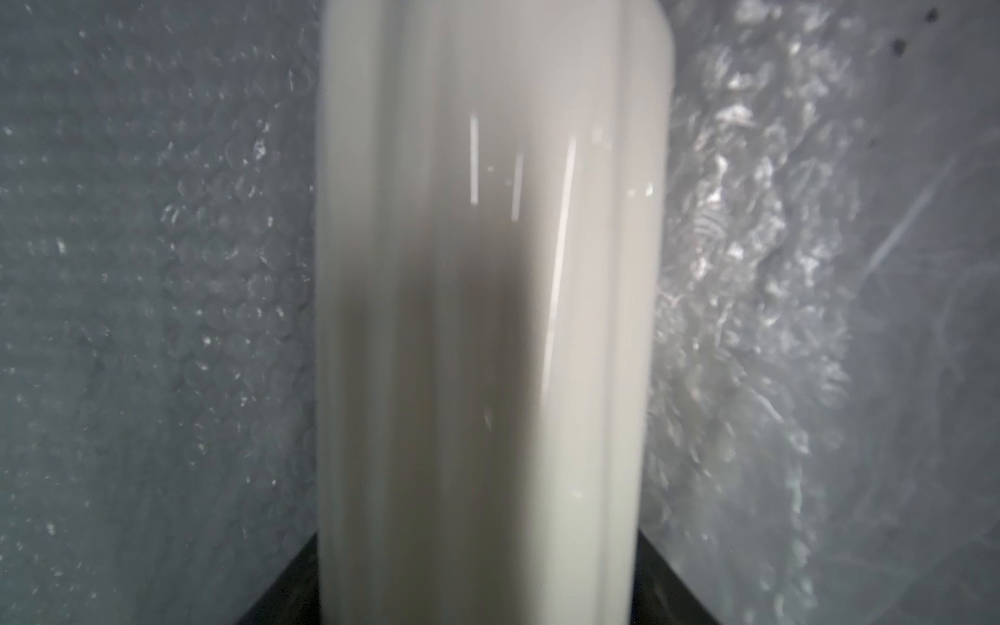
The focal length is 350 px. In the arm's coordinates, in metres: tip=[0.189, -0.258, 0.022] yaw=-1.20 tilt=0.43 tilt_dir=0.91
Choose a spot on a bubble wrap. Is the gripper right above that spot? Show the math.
Bubble wrap: at (158, 107)
Going straight down, the gripper lands at: (493, 491)
Offset right in the image ≈ -0.106 m
Offset up in the image ≈ 0.110 m
Image right, in the arm's axes = (cos(yaw), sin(yaw)) = (cos(-1.20), sin(-1.20)) = (0.362, -0.932)
Image up, in the arm's axes = (-sin(yaw), cos(yaw)) = (0.932, 0.362)
Move = offset right · image right + offset up · image up = -0.106 · (0.362, -0.932) + 0.110 · (0.932, 0.362) = (0.064, 0.139) m
Target = tip + move = (0.189, -0.258) + (0.064, 0.139) = (0.253, -0.119) m
Distance to move = √(0.064² + 0.139²) = 0.153 m
Lined up (within 0.02 m)? 0.153 ≥ 0.02, so no
